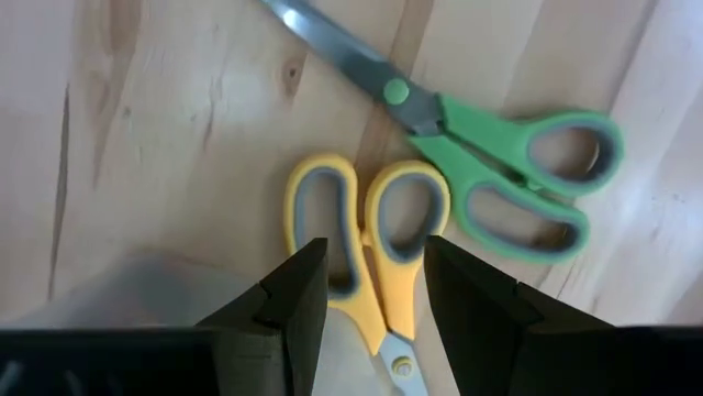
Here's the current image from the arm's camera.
1. If a banner gradually covered the image from the top down, which of the yellow-handled scissors at (371,248) or the green-handled scissors at (500,154) would be hidden first?
The green-handled scissors.
2. Imagine arms parked at each side of the frame. Which arm, right or left, would need to stretch more to reach the green-handled scissors at (500,154)?
Left.
3. If someone viewed this photo upside down, would the green-handled scissors at (500,154) look lower than the yellow-handled scissors at (371,248) to them?
Yes.
4. With image x growing to the right, if the target is the yellow-handled scissors at (371,248) and the gripper is at the green-handled scissors at (500,154), is the error (target x minus gripper x) negative or positive?
Negative.
